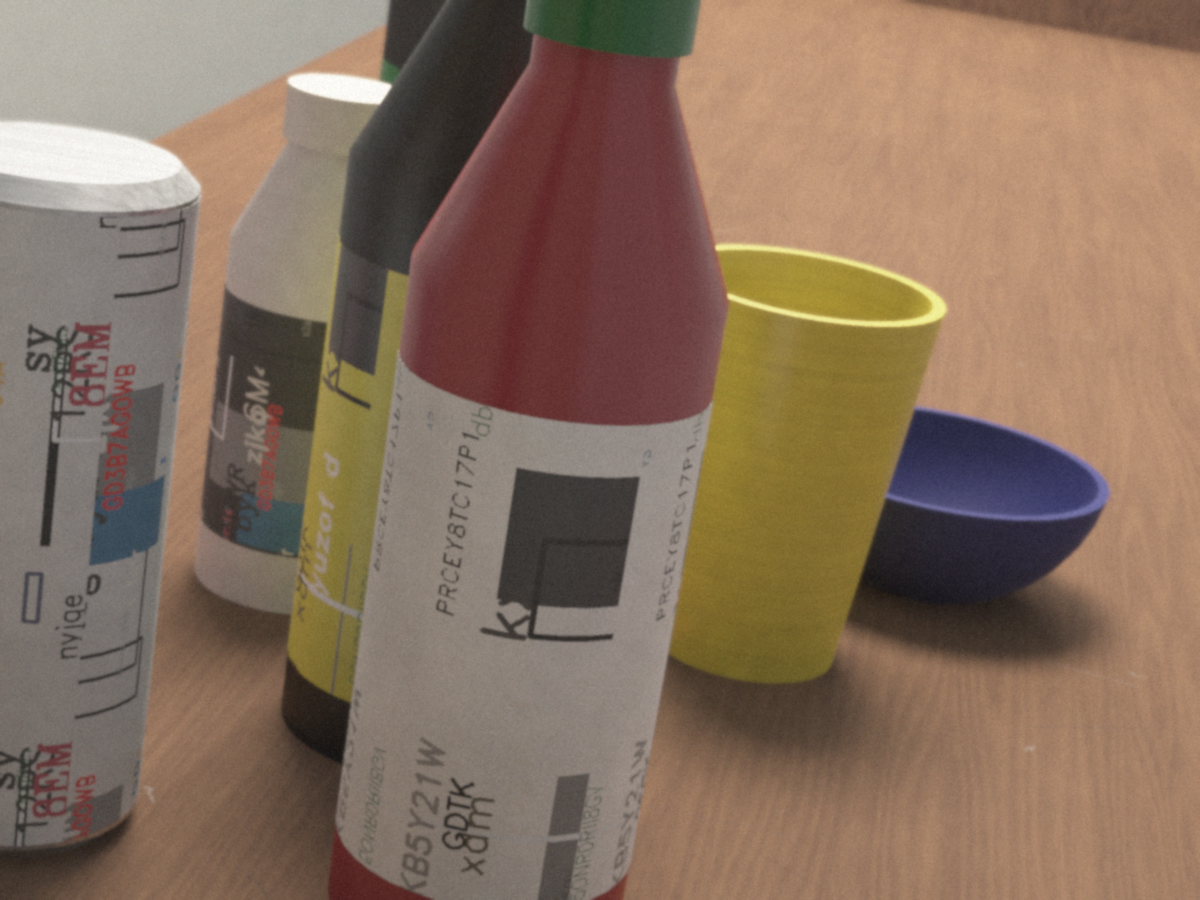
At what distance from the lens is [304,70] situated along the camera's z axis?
4.195 feet

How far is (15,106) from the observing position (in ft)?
13.106

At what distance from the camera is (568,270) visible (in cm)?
40.6

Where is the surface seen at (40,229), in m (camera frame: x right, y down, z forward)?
(-0.097, -0.038, 0.417)

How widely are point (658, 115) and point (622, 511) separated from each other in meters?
0.069

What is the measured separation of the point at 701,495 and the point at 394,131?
0.140 meters

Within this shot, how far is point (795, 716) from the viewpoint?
0.582m

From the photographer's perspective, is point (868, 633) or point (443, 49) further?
point (868, 633)

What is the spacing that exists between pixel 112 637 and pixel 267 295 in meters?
0.138

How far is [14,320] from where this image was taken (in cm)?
42.2

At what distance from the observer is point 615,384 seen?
1.348 feet

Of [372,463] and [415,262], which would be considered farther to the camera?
[372,463]

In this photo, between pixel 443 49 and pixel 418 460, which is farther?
pixel 443 49

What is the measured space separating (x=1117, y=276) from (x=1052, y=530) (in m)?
0.490

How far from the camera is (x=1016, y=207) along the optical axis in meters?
1.225

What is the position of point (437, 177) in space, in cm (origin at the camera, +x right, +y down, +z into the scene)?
(-3.2, -5.4, 47.9)

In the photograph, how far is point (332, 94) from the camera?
0.565m
